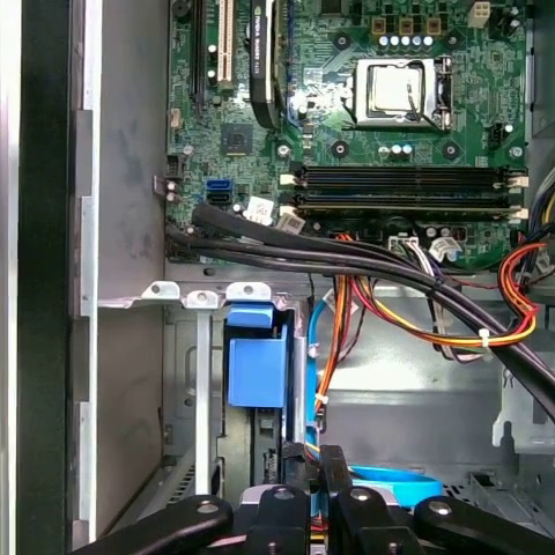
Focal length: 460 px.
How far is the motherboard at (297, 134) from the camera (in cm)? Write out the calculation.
Real size: about 24.4 cm
Edges: (168, 134), (524, 134)
Size in the image = 524 - 168 = 356 px
Depth = focal length * real size / size in the image = 460 * 24.4 / 356 = 31.5 cm
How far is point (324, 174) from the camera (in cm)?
30.4
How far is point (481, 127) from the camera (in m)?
0.308
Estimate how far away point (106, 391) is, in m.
0.234
